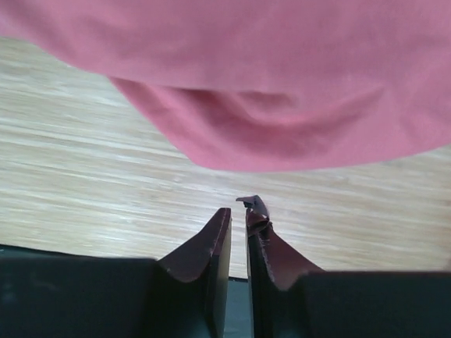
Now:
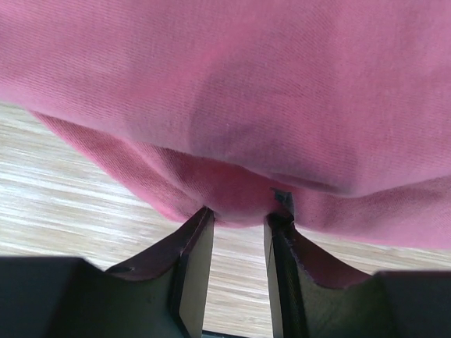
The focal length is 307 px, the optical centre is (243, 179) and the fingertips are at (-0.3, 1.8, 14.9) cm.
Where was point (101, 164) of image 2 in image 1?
[155, 124]
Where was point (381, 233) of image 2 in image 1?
[332, 156]
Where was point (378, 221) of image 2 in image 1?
[328, 146]
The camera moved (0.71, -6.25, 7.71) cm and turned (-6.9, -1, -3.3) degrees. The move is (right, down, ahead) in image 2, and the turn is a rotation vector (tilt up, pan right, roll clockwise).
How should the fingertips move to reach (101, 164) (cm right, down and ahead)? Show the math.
In image 1: (155, 124)
Lens distortion: small
Without the rotation = (155, 124) rotated by (6.9, 1, 3.3) degrees = (163, 80)
Shift in y = 80 - 164 = -84 px
Pixels from centre = 80 - 179 = -99 px
Depth = (focal length * move down - pixels from centre * move ahead) / shift = (307 * (-6.25) - (-99) * 7.71) / (-84) = (-1918.75 - (-763.29)) / (-84) = -1155.46 / (-84) = 13.8 cm
Right of the camera = (x - centre x) * depth / focal length = (101 - 243) * 13.8 / 307 = -6.4 cm
Down from the camera = (y - centre y) * depth / focal length = (164 - 179) * 13.8 / 307 = -0.7 cm
From the fingertips = (right, down, depth) - fingertips = (-6.4, -0.7, 13.8) - (-0.3, 1.8, 14.9) = (-6.1, -2.5, -1.1) cm
Between the fingers? no
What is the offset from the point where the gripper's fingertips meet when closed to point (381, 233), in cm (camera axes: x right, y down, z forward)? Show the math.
In image 1: (332, 156)
Lens distortion: small
Without the rotation = (332, 156) rotated by (6.9, 1, 3.3) degrees = (342, 124)
Shift in y = 124 - 233 = -109 px
Pixels from centre = 124 - 179 = -55 px
Depth = (focal length * move down - pixels from centre * move ahead) / shift = (307 * (-6.25) - (-55) * 7.71) / (-109) = (-1918.75 - (-424.05)) / (-109) = -1494.7 / (-109) = 13.7 cm
Right of the camera = (x - centre x) * depth / focal length = (381 - 243) * 13.7 / 307 = 6.2 cm
Down from the camera = (y - centre y) * depth / focal length = (233 - 179) * 13.7 / 307 = 2.4 cm
From the fingertips = (right, down, depth) - fingertips = (6.2, 2.4, 13.7) - (-0.3, 1.8, 14.9) = (6.5, 0.6, -1.2) cm
Between the fingers? no
